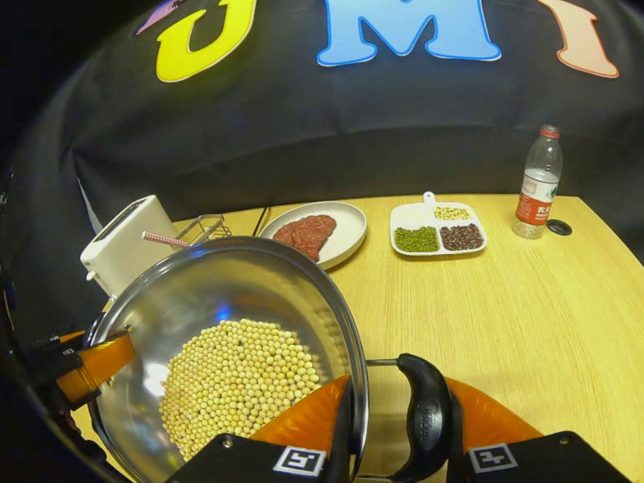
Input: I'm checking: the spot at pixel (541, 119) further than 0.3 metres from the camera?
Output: yes
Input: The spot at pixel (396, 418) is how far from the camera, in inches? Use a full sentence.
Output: In this image, the depth of the spot at pixel (396, 418) is roughly 8.2 inches.
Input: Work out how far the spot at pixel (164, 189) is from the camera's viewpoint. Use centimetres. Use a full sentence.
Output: The spot at pixel (164, 189) sits 69.2 centimetres from the camera.
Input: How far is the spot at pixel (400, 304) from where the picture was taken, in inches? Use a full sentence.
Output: The depth of the spot at pixel (400, 304) is 13.3 inches.
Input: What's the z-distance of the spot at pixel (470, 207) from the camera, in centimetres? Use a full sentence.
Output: The spot at pixel (470, 207) has a depth from the camera of 48.8 centimetres.
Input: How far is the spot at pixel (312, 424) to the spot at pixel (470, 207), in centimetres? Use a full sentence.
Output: The straight-line distance between the spot at pixel (312, 424) and the spot at pixel (470, 207) is 53.1 centimetres.
